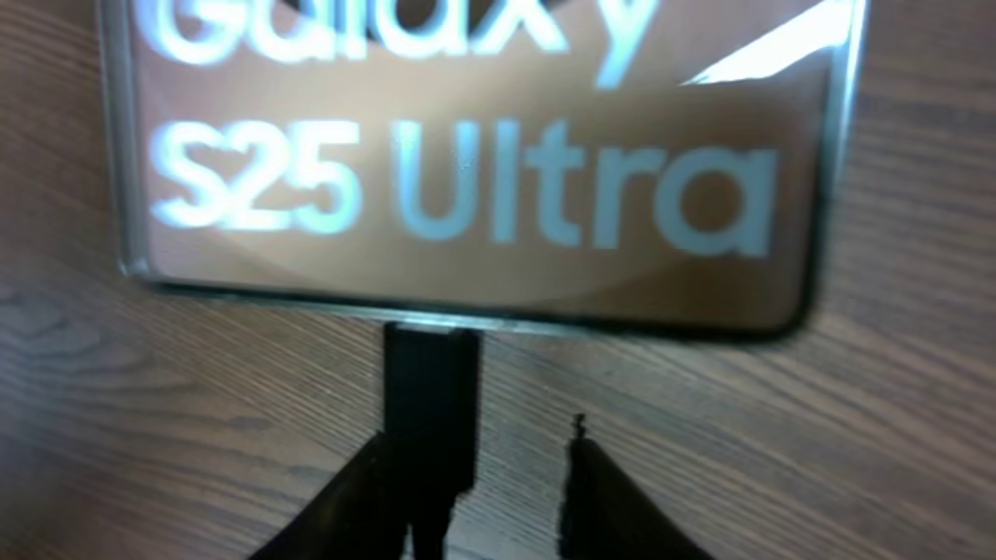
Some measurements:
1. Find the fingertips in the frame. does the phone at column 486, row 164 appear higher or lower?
In the frame, the phone at column 486, row 164 appears higher than the fingertips.
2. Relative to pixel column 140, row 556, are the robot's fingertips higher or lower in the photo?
The robot's fingertips are higher in the photo.
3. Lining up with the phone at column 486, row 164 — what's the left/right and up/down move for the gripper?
Translate 0.000 metres to the left and 0.060 metres up.
